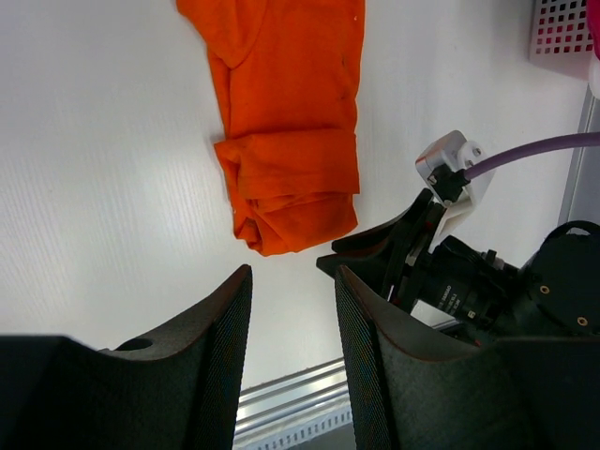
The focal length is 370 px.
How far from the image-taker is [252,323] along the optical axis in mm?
449

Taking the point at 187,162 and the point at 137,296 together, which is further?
the point at 137,296

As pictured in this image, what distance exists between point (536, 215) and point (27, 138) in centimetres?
65.5

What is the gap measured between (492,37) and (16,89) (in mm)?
487

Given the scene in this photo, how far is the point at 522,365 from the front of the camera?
0.034m

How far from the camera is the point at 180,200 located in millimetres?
367

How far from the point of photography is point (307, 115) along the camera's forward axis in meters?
0.367

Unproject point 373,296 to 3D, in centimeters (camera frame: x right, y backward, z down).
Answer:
(2.1, -10.7, 2.0)

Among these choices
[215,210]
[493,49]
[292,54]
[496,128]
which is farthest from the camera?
[496,128]

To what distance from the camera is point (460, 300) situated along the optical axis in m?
0.276

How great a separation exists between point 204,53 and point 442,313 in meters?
0.486

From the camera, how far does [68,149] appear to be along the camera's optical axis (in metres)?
0.318

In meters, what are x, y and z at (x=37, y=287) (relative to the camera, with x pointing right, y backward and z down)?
(-0.252, -0.348, 0.058)

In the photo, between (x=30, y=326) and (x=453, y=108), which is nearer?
(x=30, y=326)

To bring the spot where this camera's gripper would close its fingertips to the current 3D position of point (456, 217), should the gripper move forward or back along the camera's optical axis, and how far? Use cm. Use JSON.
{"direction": "forward", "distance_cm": 10.8}

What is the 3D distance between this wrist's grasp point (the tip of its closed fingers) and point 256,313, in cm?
31.3

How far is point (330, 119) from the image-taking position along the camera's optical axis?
1.232ft

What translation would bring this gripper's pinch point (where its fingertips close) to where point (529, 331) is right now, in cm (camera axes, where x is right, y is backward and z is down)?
(14.6, -7.8, 4.7)

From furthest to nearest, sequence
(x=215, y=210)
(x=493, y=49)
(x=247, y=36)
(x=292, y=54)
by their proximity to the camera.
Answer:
(x=493, y=49), (x=215, y=210), (x=292, y=54), (x=247, y=36)

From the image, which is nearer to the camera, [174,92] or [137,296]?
[174,92]

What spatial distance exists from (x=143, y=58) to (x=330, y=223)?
0.234m

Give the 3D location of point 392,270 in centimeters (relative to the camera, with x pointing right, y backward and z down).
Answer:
(7.0, -28.4, 3.3)

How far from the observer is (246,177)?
1.125 feet

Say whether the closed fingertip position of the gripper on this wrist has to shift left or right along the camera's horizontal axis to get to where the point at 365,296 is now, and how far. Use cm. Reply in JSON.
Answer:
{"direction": "right", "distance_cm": 2.2}

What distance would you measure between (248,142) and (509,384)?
12.98 inches

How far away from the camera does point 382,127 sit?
0.419 m

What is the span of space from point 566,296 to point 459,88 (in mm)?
319
